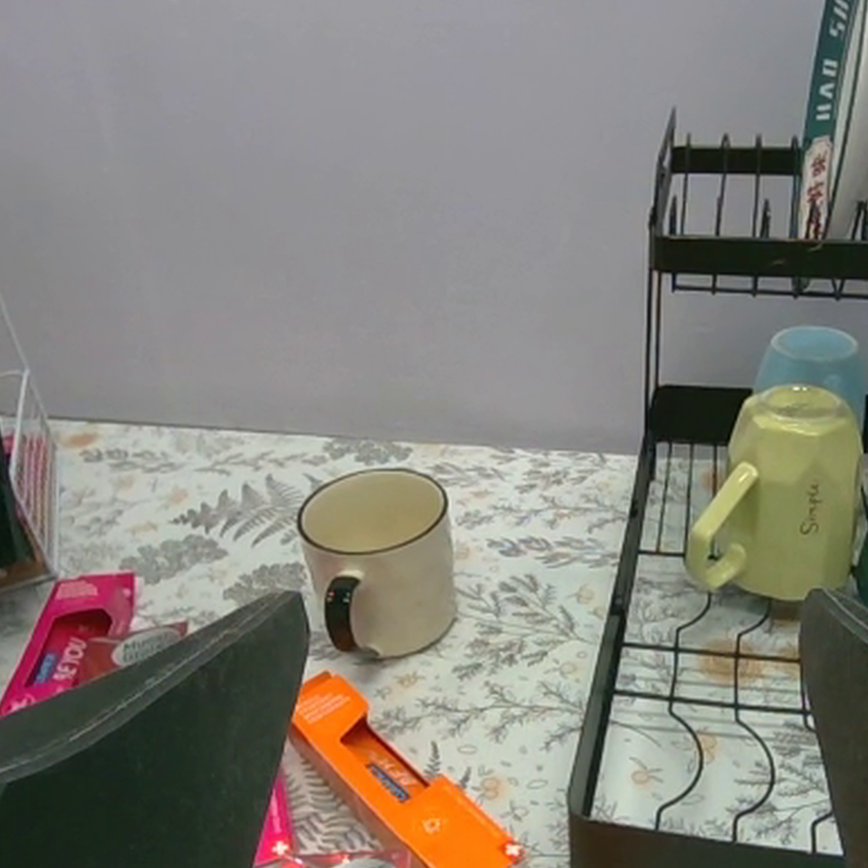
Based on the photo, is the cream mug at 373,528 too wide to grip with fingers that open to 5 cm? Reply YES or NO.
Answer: YES.
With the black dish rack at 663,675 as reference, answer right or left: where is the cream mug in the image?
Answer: Left.
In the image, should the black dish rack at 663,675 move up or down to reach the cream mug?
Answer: Up.
